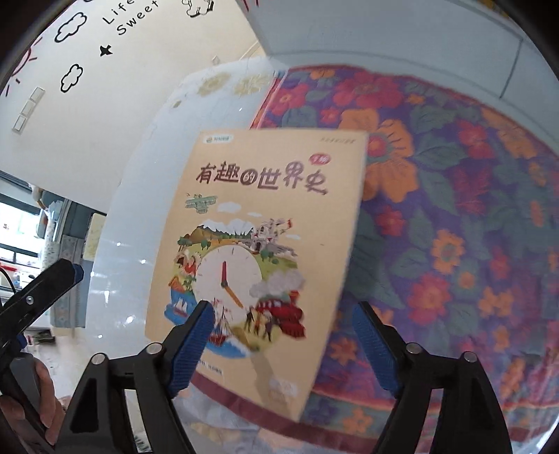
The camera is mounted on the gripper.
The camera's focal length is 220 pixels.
(1) Which one is closer to the lens, the spot at pixel (389,151) or the spot at pixel (194,293), in this image?
Solution: spot at pixel (194,293)
(2) Which one is closer to the lens, the spot at pixel (335,117) or the spot at pixel (199,189), in this image?
Solution: spot at pixel (199,189)
(3) What's the distance to the spot at pixel (242,169) from the camera position? [centimeters] Just the number.
Solution: 17.4
